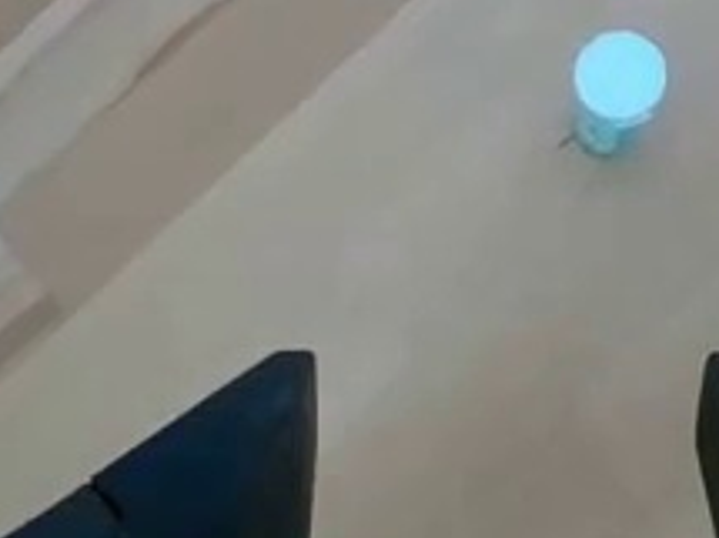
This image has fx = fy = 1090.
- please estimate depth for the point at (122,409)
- 15.1 in
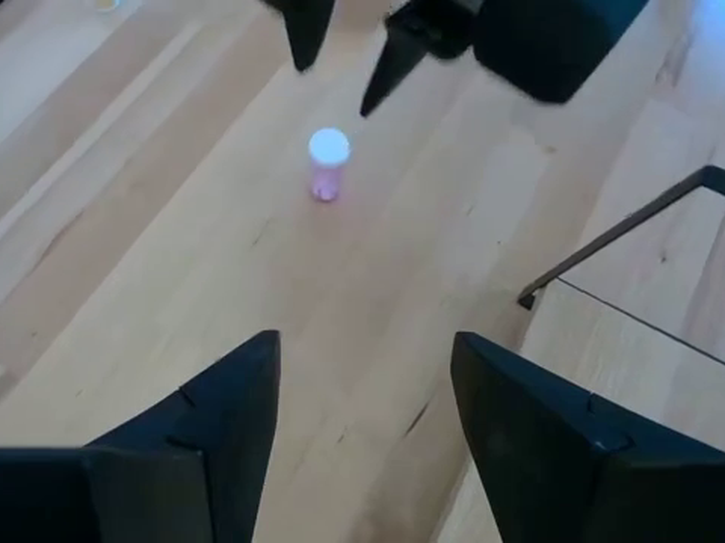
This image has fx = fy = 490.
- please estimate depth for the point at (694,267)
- 15.8 in
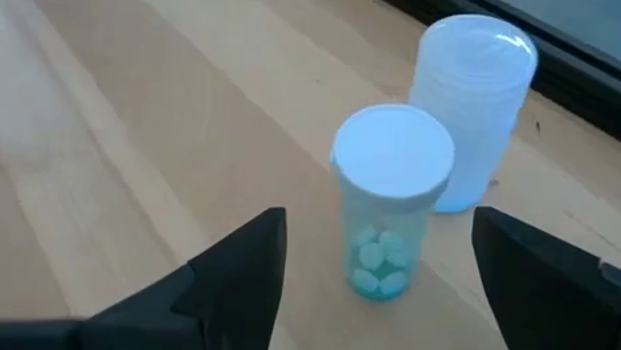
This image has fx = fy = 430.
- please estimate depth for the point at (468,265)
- 5.4 in
